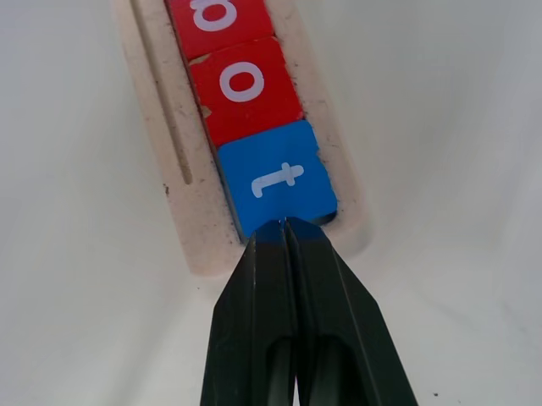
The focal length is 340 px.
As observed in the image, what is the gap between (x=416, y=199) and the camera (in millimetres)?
117

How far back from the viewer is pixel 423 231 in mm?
116

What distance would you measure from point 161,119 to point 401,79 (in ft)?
0.29

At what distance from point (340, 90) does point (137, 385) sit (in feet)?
0.41

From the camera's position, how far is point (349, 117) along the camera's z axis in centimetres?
11.8

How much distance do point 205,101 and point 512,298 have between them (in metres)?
0.12

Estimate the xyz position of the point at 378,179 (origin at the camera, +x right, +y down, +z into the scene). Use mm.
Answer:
(39, -8, 115)

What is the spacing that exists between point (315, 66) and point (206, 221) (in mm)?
66

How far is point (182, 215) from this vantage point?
0.11m

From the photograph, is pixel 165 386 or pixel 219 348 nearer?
pixel 219 348

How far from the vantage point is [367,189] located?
0.375 feet

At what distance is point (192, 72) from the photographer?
11.4 centimetres

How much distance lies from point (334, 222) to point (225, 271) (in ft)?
0.13

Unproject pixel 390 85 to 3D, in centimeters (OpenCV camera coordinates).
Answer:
(4.6, -4.4, 12.3)

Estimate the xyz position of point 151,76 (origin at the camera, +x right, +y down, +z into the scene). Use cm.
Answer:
(-4.1, -4.5, 11.7)

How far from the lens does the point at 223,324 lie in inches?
2.42

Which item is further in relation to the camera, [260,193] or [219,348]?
[260,193]

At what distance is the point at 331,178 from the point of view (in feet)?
0.36

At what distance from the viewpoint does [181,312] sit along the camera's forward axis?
113 millimetres

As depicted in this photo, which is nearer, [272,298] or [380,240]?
[272,298]

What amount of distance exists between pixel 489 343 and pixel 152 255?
0.12m
